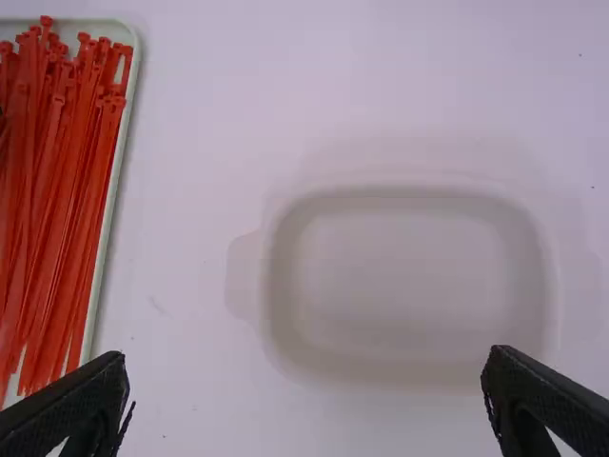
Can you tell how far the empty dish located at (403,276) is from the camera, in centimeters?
28
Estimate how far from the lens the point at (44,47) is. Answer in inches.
13
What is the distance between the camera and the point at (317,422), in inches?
11
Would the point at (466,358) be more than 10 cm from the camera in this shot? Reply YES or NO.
YES
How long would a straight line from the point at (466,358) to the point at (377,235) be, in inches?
4
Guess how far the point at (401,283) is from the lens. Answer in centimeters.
28
